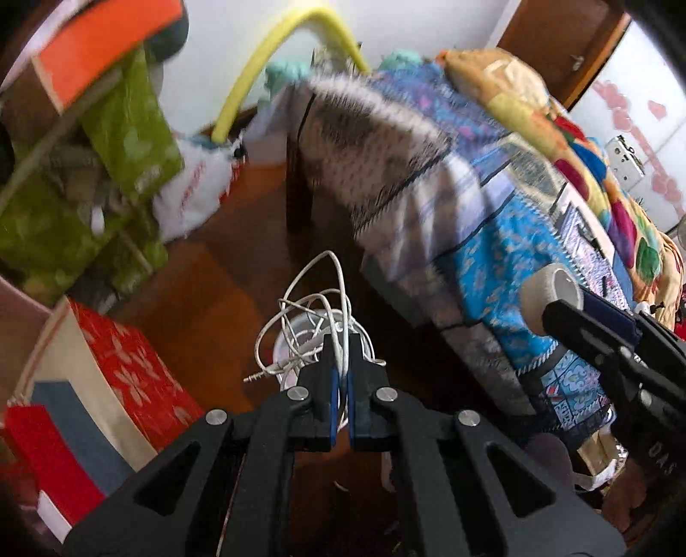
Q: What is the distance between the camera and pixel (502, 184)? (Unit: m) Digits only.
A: 0.359
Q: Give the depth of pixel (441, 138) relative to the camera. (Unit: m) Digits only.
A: 0.306
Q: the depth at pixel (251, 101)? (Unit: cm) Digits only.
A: 85.4
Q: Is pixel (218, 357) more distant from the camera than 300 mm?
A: yes
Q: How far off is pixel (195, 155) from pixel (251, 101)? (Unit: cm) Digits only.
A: 46.0
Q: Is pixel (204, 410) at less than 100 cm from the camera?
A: yes
